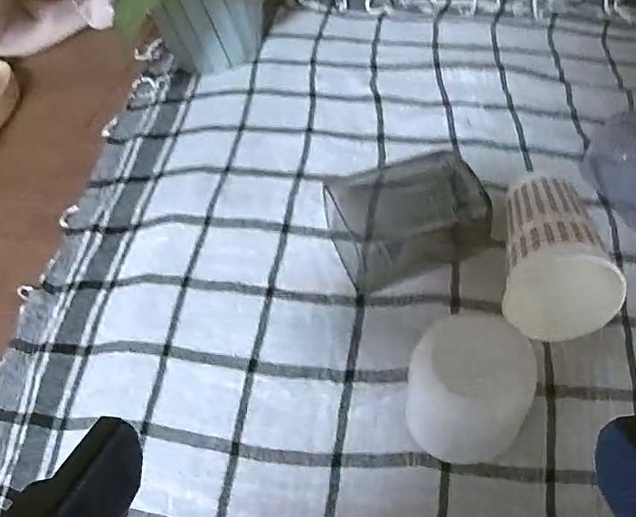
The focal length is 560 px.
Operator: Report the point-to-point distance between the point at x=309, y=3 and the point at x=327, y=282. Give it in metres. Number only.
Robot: 0.380
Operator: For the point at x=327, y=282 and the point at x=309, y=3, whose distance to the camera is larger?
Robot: point at x=309, y=3
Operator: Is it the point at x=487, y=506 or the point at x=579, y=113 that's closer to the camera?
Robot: point at x=487, y=506
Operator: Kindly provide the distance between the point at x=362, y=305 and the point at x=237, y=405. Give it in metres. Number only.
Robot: 0.102
